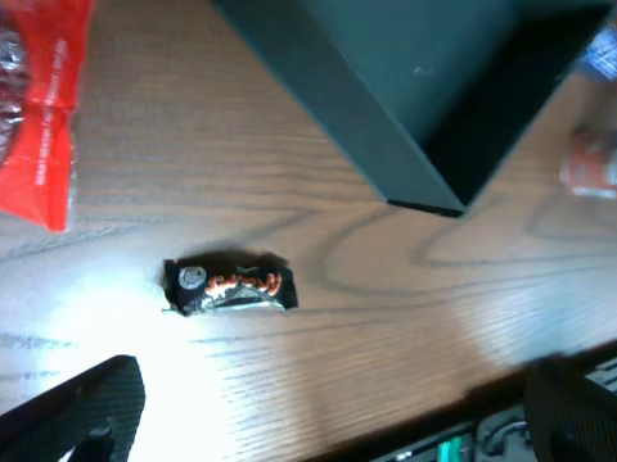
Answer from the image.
The depth of the red bag seen at <0, 46> is 16.7 centimeters.
The dark packet seen at <208, 286> is at a depth of 24.3 centimeters.
Physically, the dark packet seen at <208, 286> is about 7.8 centimeters in length.
